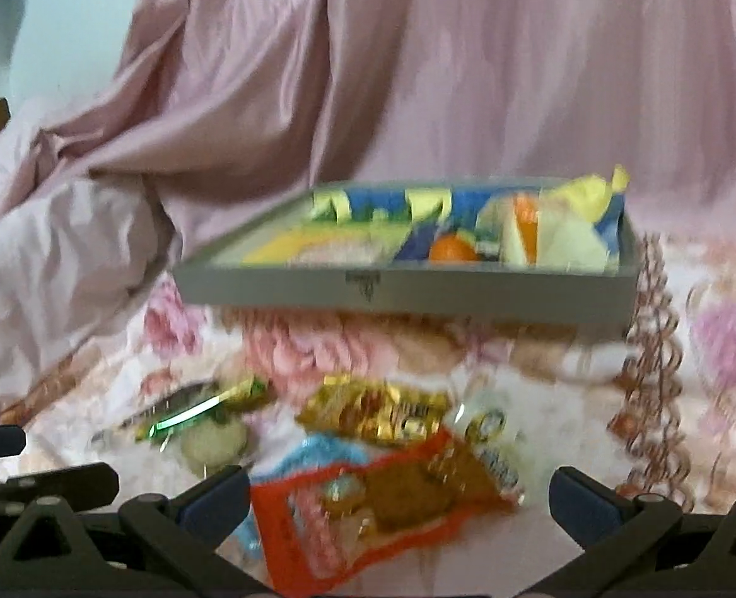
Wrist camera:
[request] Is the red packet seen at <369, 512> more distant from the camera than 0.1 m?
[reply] yes
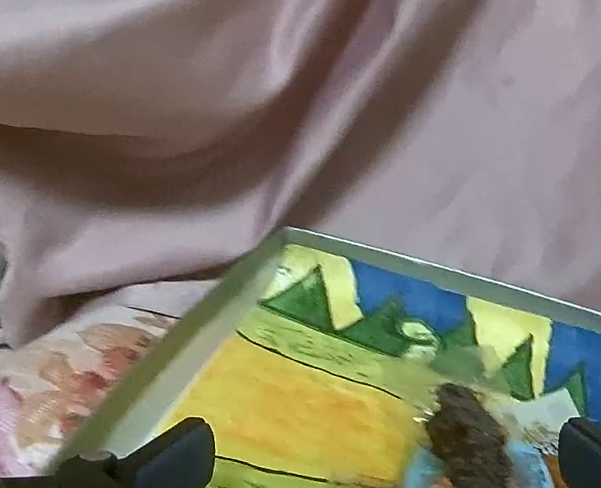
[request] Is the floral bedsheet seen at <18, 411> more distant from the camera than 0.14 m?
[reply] yes
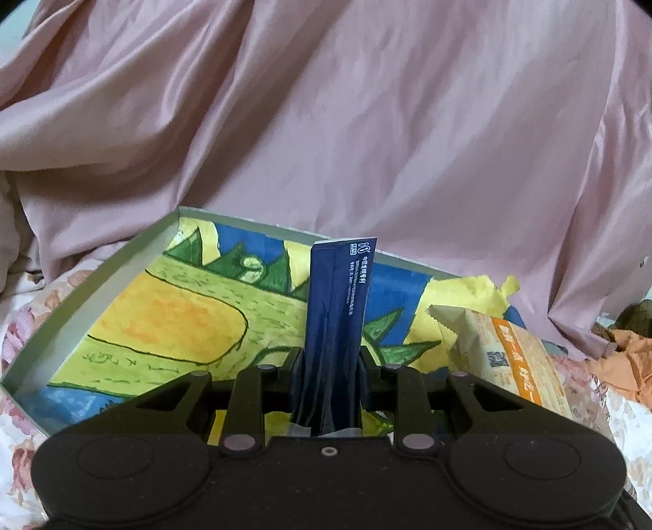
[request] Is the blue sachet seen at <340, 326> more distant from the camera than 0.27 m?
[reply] no
